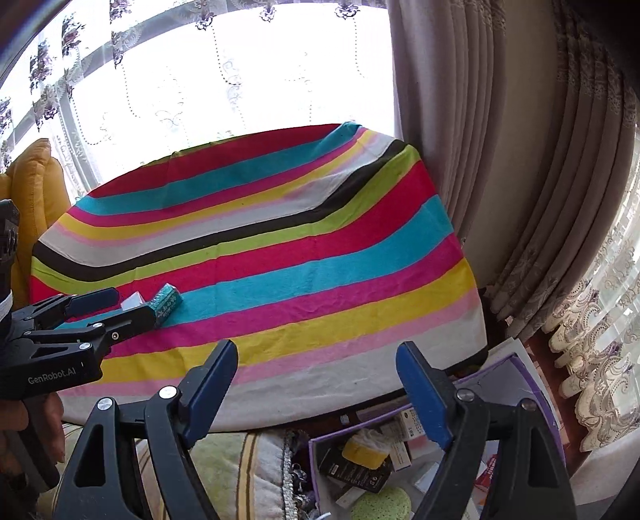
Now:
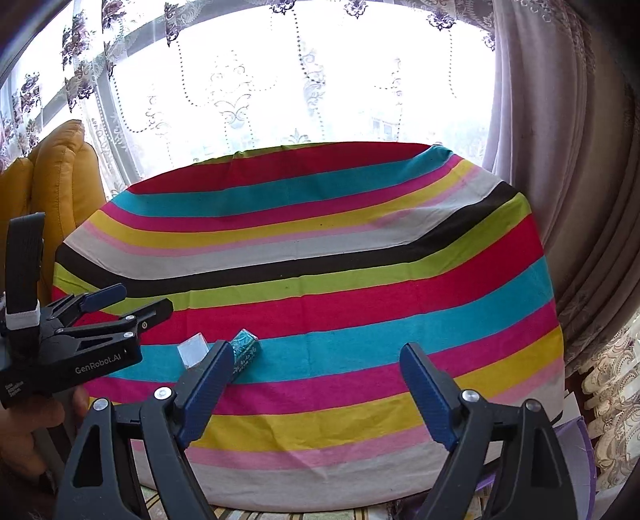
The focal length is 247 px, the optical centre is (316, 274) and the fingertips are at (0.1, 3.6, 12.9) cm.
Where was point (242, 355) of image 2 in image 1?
[165, 302]
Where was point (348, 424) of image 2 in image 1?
[241, 350]
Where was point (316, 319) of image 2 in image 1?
[225, 272]
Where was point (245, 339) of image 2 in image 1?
[168, 290]
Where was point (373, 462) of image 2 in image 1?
[261, 383]
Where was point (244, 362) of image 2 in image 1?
[167, 308]
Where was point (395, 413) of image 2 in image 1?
[282, 340]
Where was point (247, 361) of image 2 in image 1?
[169, 307]
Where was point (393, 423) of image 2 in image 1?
[279, 349]
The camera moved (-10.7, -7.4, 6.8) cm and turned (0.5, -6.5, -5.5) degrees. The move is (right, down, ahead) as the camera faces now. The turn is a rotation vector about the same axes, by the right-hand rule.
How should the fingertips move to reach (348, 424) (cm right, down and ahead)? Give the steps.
In image 1: (241, 350)
Lens distortion: too large to triangulate
Depth: about 23.7 cm
Right of the camera: about 3.5 cm
Down from the camera: about 16.7 cm
Offset = (right, down, depth) - fingertips = (3.5, 16.7, 23.7) - (0.1, 3.6, 12.9) = (3.4, 13.1, 10.8) cm
Between the fingers? no
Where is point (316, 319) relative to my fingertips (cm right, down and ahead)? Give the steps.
In image 1: (225, 272)
Lens distortion: too large to triangulate
Depth: about 34.3 cm
Right of the camera = (x - centre x) * depth / focal length = (316 - 316) * 34.3 / 247 = 0.0 cm
Down from the camera = (y - centre y) * depth / focal length = (319 - 274) * 34.3 / 247 = 6.2 cm
Offset = (right, down, depth) - fingertips = (0.0, 6.2, 34.3) - (0.1, 3.6, 12.9) = (-0.1, 2.6, 21.4) cm
Between the fingers? no
